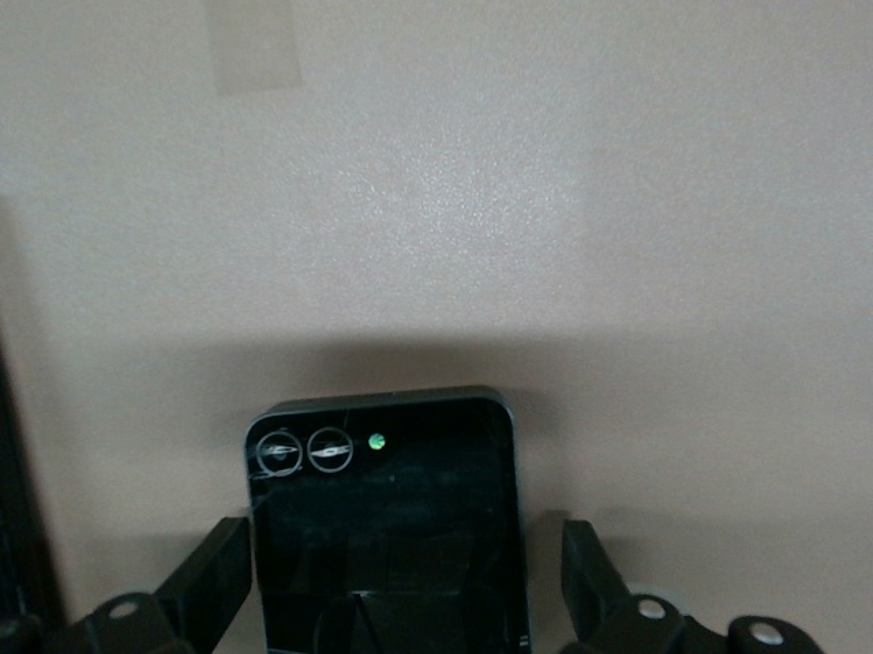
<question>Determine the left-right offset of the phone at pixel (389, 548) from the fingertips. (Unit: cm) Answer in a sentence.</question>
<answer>The left/right gap between the gripper fingers and the phone at pixel (389, 548) measures 0.3 centimetres left.</answer>
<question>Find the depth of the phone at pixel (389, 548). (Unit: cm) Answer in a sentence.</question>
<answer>The range from the camera to the phone at pixel (389, 548) is 13.7 centimetres.</answer>
